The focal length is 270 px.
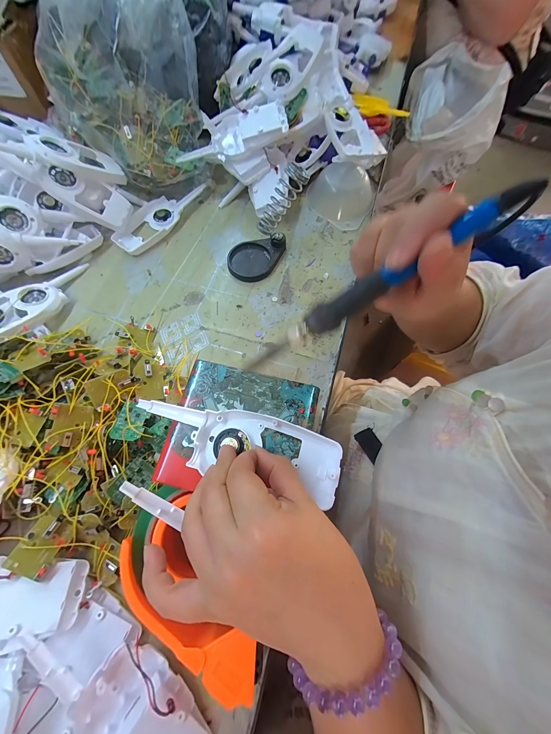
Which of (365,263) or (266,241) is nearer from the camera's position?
(365,263)

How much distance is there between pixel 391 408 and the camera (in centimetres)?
39.2

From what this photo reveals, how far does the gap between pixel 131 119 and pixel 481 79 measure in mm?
868

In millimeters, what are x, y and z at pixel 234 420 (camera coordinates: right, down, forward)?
(-34, 45, 226)

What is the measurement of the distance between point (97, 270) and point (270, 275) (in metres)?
0.255

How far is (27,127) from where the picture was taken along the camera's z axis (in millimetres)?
438

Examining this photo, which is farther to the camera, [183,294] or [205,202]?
[205,202]

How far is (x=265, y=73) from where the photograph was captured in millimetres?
386

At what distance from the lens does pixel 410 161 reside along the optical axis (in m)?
0.684

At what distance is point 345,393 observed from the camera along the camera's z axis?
1.524 feet

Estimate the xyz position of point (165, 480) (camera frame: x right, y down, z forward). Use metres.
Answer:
(-0.087, 0.090, 0.214)

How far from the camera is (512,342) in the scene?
26.2cm

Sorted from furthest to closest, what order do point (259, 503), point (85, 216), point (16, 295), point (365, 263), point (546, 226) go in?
point (546, 226) → point (85, 216) → point (16, 295) → point (365, 263) → point (259, 503)

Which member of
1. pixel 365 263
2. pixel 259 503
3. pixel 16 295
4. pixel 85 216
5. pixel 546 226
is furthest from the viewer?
pixel 546 226

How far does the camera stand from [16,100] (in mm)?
435

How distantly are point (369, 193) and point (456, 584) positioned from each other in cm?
50.3

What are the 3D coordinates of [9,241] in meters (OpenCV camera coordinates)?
(-0.331, -0.156, 0.337)

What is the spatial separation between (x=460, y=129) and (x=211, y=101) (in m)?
0.542

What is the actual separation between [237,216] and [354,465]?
417 millimetres

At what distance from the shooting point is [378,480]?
0.912 ft

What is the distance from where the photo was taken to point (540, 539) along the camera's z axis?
16.0 cm

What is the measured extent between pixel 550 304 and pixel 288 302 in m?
0.267

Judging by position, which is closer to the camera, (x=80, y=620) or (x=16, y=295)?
(x=80, y=620)
